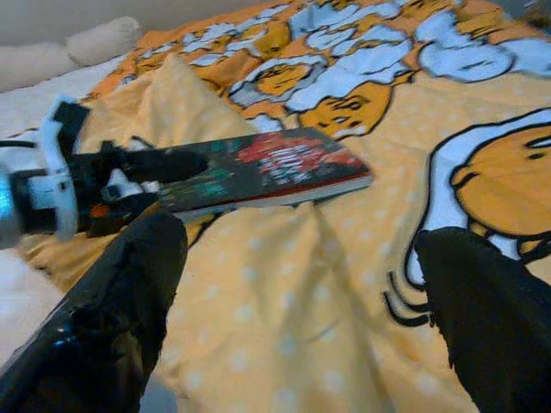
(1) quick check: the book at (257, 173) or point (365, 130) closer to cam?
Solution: The book at (257, 173).
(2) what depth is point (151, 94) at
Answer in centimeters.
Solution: 45.2 centimeters.
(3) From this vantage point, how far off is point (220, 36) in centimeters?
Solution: 96.5 centimeters.
